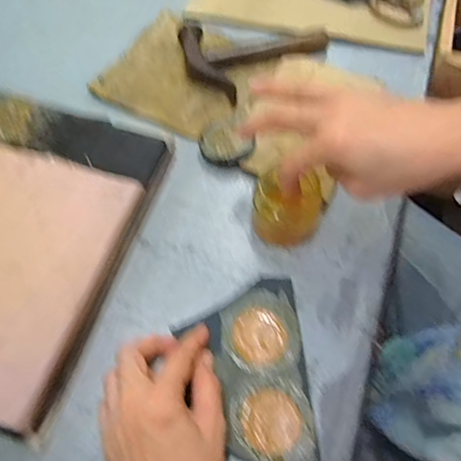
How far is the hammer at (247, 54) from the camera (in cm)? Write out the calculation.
Edges: (177, 36), (327, 46)
True size across the line of sight ≈ 17.8 cm
Size in the image = √((327 − 177)² + (46 − 36)²) = 150 px
Focal length ≈ 440 px
Distance from the camera = focal length × true size ÷ size in the image = 440 × 17.8 ÷ 150 = 52.2 cm
